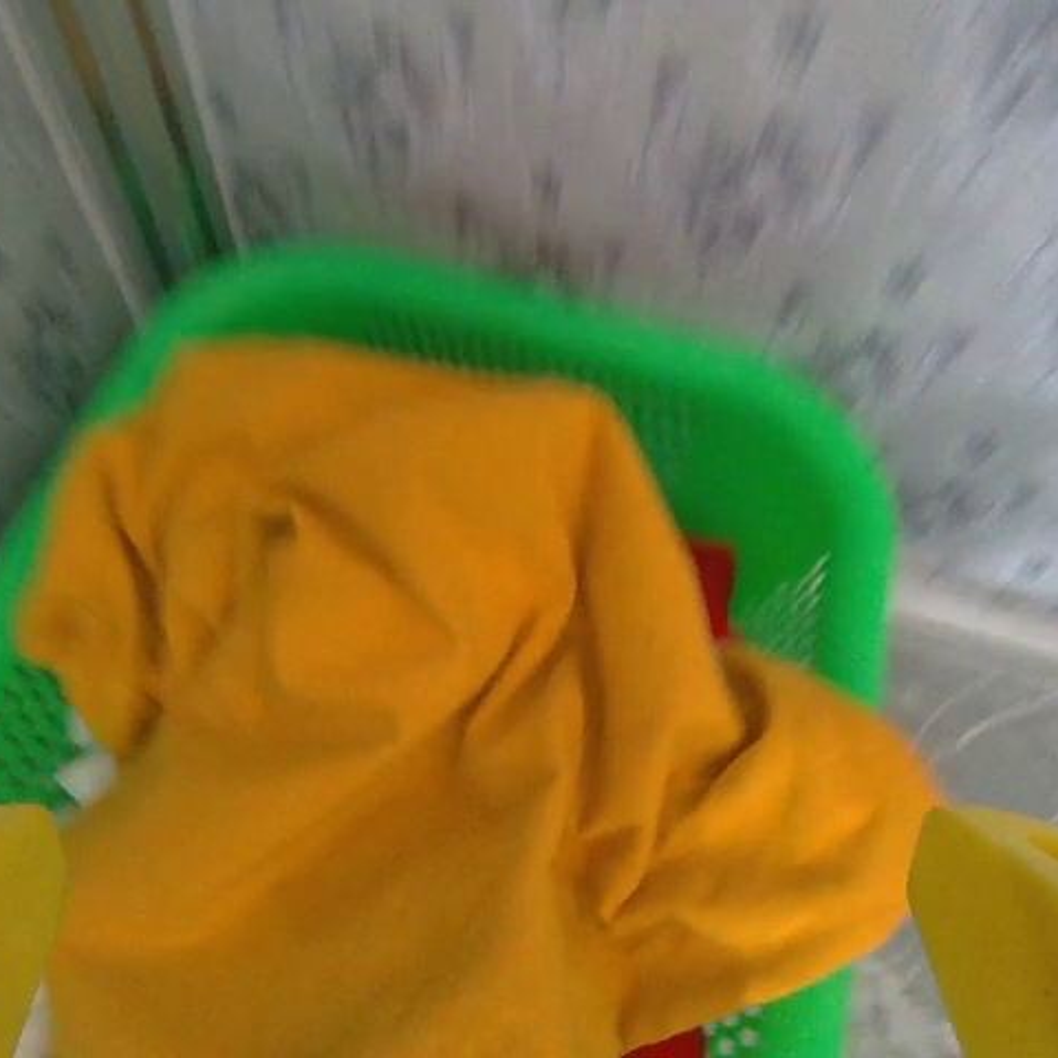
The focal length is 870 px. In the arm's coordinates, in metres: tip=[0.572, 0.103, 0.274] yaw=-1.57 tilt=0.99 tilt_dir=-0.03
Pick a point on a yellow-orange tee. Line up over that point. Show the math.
Yellow-orange tee: pixel (400, 664)
Going straight down, the gripper lands at: (462, 956)
Offset right in the picture ≈ -0.018 m
Offset up in the picture ≈ 0.068 m
Picture right, in the arm's axes = (cos(yaw), sin(yaw)) = (cos(-1.57), sin(-1.57)) = (0.001, -1.000)
Picture up, in the arm's axes = (-sin(yaw), cos(yaw)) = (1.000, 0.001)
Move = offset right × picture right + offset up × picture up = -0.018 × (0.001, -1.000) + 0.068 × (1.000, 0.001) = (0.068, 0.018) m
Target = tip + move = (0.572, 0.103) + (0.068, 0.018) = (0.640, 0.121) m
Distance to move = √(0.068² + 0.018²) = 0.070 m
Lined up to begin with (within 0.02 m)? 0.070 ≥ 0.02, so no
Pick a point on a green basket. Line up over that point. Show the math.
Green basket: pixel (794, 508)
Going straight down, the gripper lands at: (462, 956)
Offset right in the picture ≈ 0.116 m
Offset up in the picture ≈ 0.146 m
Picture right, in the arm's axes = (cos(yaw), sin(yaw)) = (cos(-1.57), sin(-1.57)) = (0.001, -1.000)
Picture up, in the arm's axes = (-sin(yaw), cos(yaw)) = (1.000, 0.001)
Move = offset right × picture right + offset up × picture up = 0.116 × (0.001, -1.000) + 0.146 × (1.000, 0.001) = (0.146, -0.116) m
Target = tip + move = (0.572, 0.103) + (0.146, -0.116) = (0.718, -0.013) m
Distance to move = √(0.146² + (-0.116)²) = 0.186 m
Lined up to begin with (within 0.02 m)? 0.186 ≥ 0.02, so no
